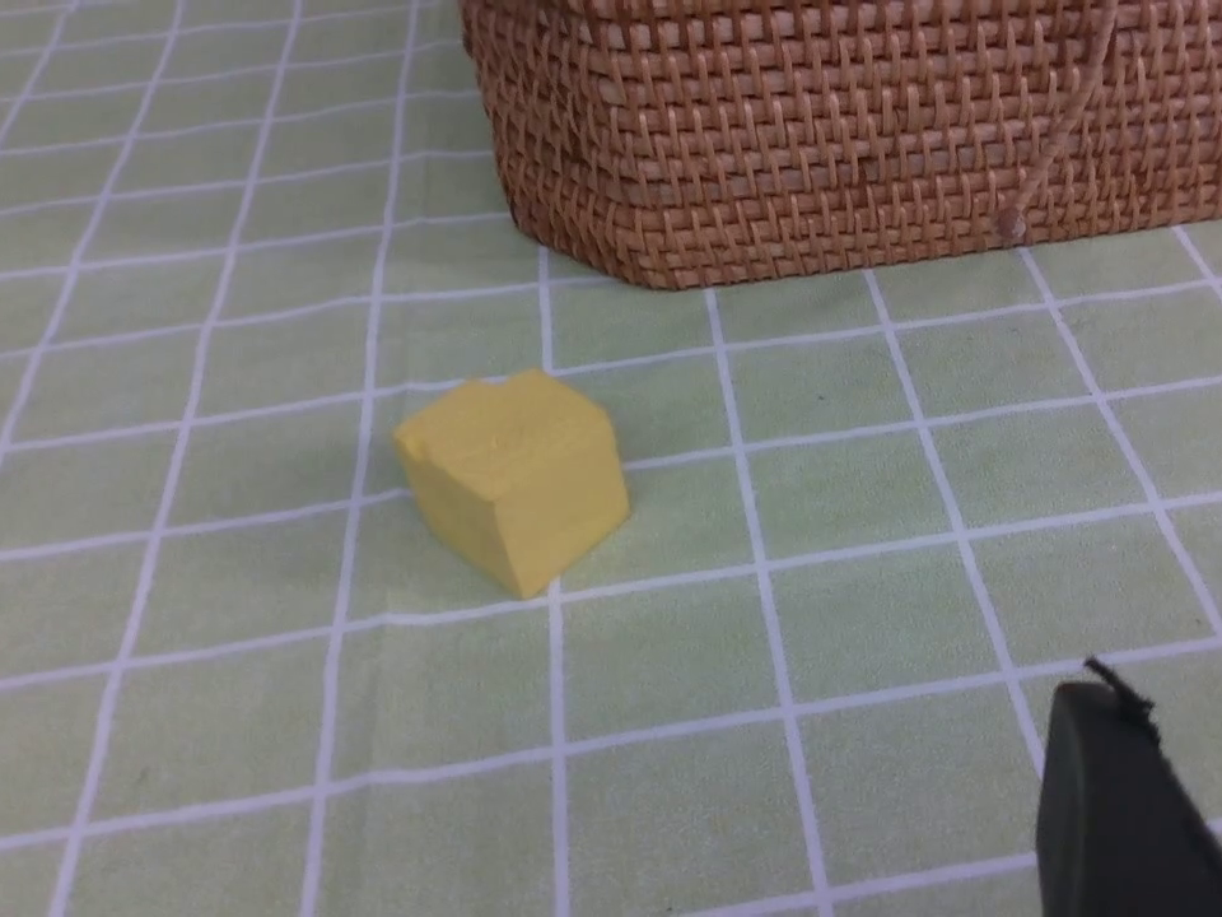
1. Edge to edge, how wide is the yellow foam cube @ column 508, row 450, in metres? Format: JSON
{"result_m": 0.050}
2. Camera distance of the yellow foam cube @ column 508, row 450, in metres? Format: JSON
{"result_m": 0.247}
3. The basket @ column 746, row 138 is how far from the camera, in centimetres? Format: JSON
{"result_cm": 30.9}
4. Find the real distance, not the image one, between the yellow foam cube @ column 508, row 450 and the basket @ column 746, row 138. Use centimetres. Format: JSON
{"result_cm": 11.6}
